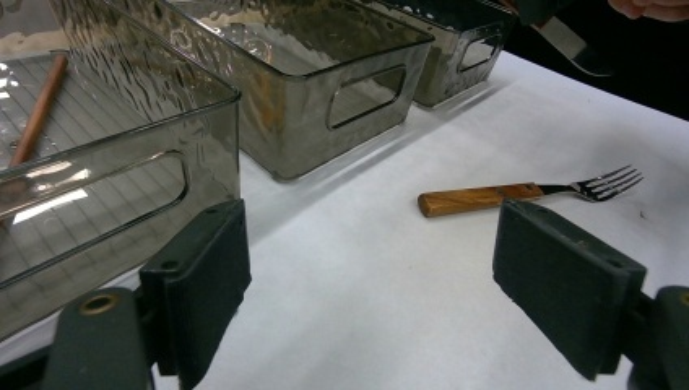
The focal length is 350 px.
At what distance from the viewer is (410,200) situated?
0.247 metres

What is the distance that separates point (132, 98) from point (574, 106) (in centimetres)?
46.7

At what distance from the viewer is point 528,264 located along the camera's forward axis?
0.086 metres

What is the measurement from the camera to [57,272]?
0.457 ft

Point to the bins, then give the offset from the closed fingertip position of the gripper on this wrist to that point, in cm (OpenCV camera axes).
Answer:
(325, 90), offset (-2.0, -6.9, 9.3)

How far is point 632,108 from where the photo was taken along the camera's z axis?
454mm

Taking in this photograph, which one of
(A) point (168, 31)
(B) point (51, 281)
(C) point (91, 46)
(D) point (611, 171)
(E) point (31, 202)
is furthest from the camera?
(D) point (611, 171)

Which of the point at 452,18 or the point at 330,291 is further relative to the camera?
the point at 452,18

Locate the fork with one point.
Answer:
(522, 194)

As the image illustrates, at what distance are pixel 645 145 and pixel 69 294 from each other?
1.662ft

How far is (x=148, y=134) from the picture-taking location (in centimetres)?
13.6

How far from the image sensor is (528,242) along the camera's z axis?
8.6cm

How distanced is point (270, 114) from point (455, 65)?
209mm

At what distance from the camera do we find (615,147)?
362 mm

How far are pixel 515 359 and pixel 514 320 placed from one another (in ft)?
0.073

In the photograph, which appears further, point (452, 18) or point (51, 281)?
point (452, 18)

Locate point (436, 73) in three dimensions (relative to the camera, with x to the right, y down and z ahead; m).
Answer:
(0.085, -0.112, 0.325)

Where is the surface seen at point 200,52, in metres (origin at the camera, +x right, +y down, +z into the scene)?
(-0.094, -0.094, 0.231)

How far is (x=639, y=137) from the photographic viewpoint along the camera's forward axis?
1.278 feet
